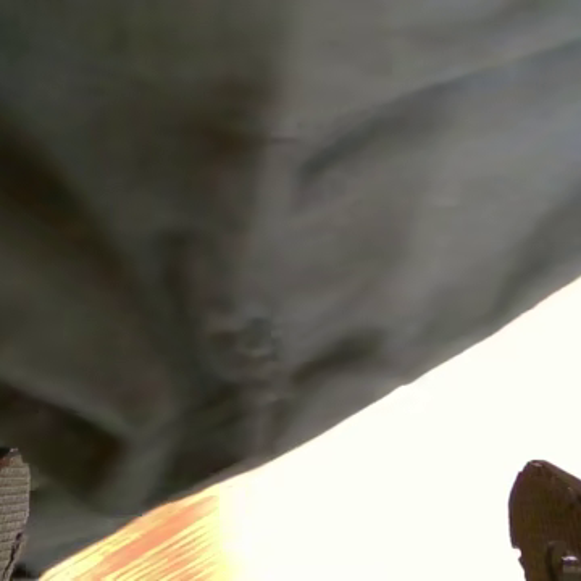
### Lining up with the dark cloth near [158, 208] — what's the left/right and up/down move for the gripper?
3.2 centimeters left; 2.7 centimeters up.

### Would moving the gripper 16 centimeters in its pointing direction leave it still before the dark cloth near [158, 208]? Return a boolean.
False

